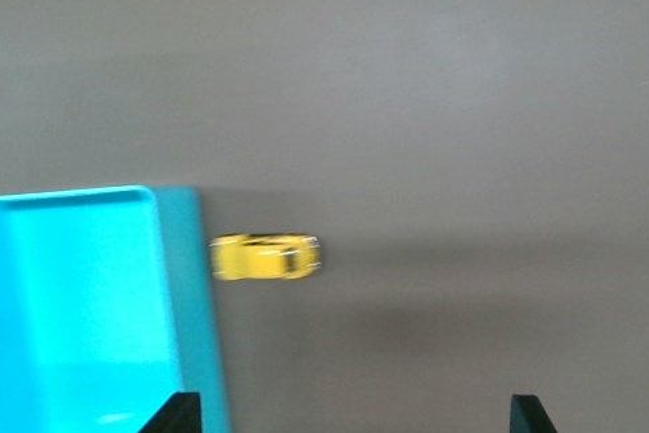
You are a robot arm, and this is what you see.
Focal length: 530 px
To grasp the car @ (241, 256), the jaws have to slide left.
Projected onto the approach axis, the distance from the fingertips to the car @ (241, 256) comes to 14.5 in.
